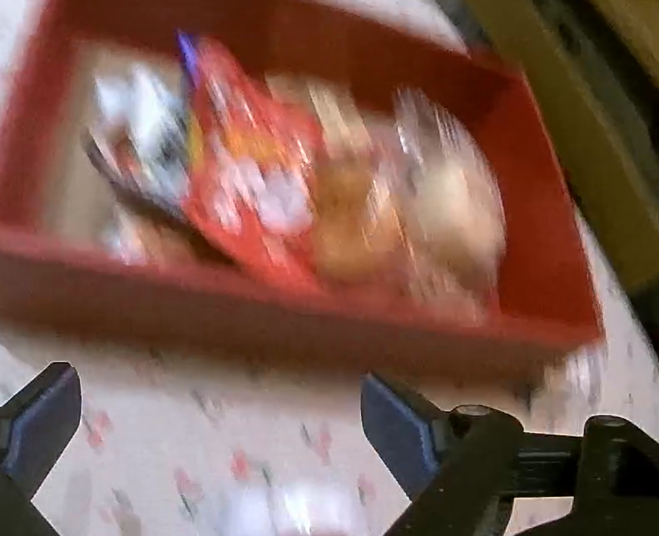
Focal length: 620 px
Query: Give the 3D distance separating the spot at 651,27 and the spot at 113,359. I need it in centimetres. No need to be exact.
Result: That's roughly 46 centimetres.
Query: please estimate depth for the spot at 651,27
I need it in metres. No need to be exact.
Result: I'd say 0.43 metres.
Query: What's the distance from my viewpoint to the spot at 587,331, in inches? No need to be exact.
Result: Around 11 inches.
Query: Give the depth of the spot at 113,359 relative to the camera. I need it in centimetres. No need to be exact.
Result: Approximately 24 centimetres.
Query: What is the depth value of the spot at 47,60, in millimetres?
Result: It's about 256 millimetres away.
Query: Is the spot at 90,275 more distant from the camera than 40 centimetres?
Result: no
